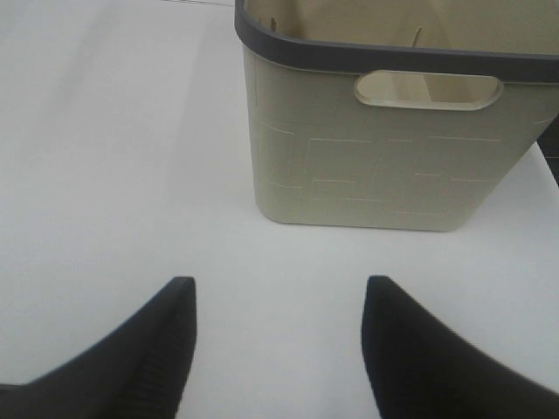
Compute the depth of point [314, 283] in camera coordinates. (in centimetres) about 39.6 centimetres
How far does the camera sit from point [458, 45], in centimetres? about 46.8 centimetres
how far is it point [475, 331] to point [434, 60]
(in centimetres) about 23.9 centimetres
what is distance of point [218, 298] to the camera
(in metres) about 0.383 metres
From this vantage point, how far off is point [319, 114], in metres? about 0.300 metres
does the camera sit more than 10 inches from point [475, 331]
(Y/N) Y
